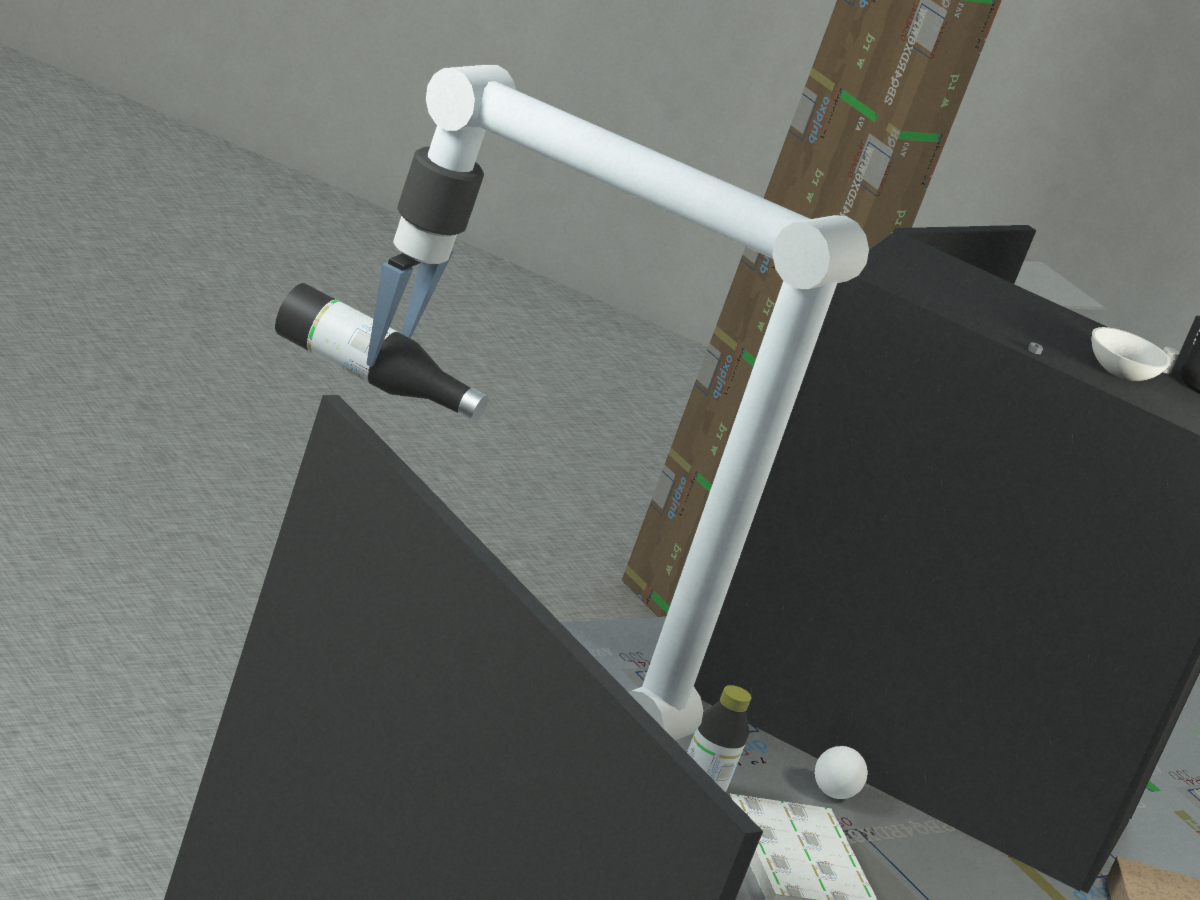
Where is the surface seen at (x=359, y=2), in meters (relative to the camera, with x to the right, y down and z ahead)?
(-0.506, -0.941, 6.304)

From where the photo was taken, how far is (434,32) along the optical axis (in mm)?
6277

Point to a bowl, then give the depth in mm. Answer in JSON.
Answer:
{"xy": [1128, 354], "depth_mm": 3159}

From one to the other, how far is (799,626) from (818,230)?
2.333 feet

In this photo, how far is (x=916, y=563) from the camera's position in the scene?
320.0 centimetres

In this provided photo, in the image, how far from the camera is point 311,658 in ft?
10.038

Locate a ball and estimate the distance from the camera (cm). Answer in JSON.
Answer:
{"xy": [841, 772], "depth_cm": 321.0}

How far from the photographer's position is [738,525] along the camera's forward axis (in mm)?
2807

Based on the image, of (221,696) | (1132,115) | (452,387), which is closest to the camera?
(452,387)

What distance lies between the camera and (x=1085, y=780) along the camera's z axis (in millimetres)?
3195

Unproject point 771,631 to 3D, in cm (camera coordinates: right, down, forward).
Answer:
(18.8, 19.9, 328.8)

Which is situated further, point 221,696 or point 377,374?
point 221,696

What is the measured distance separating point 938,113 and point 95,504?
1.490 m

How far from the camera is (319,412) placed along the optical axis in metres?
3.044

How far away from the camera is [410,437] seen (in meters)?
5.463

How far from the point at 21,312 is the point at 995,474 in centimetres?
270.9

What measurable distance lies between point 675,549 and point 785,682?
5.923 feet

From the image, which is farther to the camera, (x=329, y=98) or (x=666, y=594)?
(x=329, y=98)

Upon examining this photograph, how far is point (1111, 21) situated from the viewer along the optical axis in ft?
19.232
